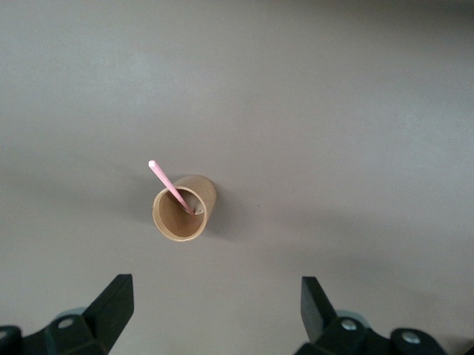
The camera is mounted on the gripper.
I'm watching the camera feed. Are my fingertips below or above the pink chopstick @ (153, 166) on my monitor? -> below
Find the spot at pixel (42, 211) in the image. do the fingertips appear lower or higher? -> lower
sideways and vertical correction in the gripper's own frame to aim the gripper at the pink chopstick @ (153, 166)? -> 8.5 cm left and 5.5 cm up
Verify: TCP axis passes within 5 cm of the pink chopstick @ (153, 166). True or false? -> false
